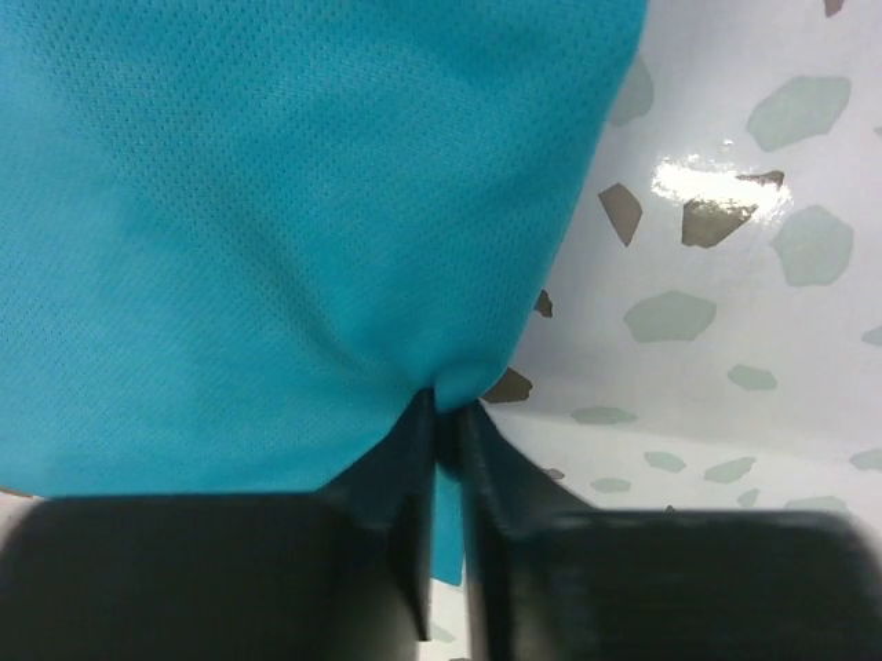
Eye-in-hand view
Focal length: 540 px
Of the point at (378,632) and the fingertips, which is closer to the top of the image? The fingertips
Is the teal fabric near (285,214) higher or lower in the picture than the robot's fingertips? Higher
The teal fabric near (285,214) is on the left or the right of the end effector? Left
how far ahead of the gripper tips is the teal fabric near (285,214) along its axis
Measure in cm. 1.4 centimetres
